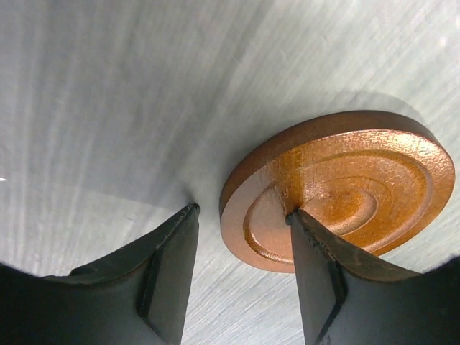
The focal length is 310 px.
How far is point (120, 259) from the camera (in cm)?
8.2
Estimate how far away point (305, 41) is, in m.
0.095
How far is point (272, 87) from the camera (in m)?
0.105
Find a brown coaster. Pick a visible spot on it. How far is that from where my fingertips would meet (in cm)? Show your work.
Where the fingertips would meet: pixel (242, 211), depth ~ 14.9 cm
Brown coaster: pixel (356, 167), depth ~ 12.6 cm
Ahead = object depth - fingertip depth = 12.6 - 14.9 = -2.3 cm
Right of the fingertips ~ 4.7 cm
Down from the fingertips ~ -2.1 cm
Total distance = sqrt(ahead**2 + right**2 + down**2) = sqrt((-2.3)**2 + 4.7**2 + (-2.1)**2) = 5.6 cm
